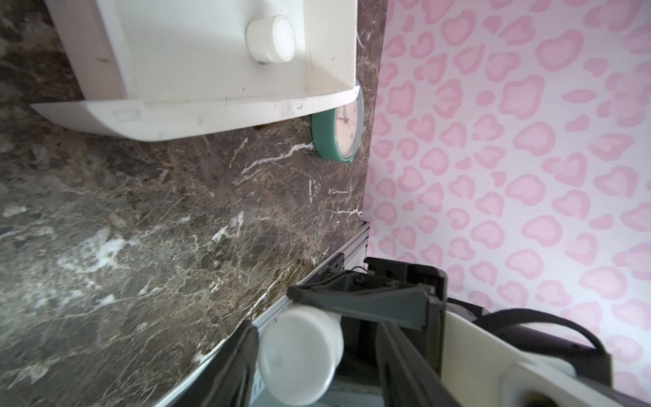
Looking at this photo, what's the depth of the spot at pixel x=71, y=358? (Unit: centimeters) 15.1 centimeters
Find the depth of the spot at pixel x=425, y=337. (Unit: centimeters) 13.6 centimeters
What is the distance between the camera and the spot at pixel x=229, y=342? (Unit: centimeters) 8.0 centimeters
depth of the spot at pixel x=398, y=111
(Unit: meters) 0.644 meters
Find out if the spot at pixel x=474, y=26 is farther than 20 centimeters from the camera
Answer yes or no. Yes
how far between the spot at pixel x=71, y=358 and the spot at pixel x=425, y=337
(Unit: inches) 9.0 inches
